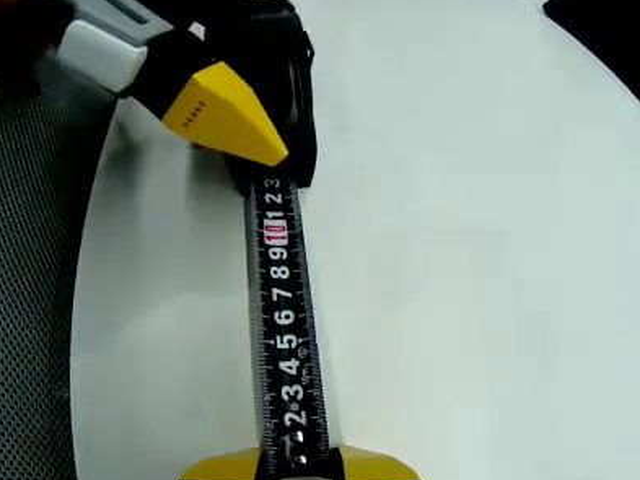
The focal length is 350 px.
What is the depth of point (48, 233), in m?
0.174
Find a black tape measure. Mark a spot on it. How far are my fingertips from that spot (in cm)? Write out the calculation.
Where the fingertips would meet: at (300, 445), depth ≈ 12.5 cm
Black tape measure: at (289, 388), depth ≈ 12.1 cm
Ahead = object depth − fingertip depth = 12.1 − 12.5 = -0.4 cm
Right of the fingertips ≈ -0.4 cm
Down from the fingertips ≈ -2.6 cm
Straight-line distance = √(ahead² + right² + down²) = √((-0.4)² + (-0.4)² + (-2.6)²) = 2.7 cm
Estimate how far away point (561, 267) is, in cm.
14.3
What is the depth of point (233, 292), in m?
0.155
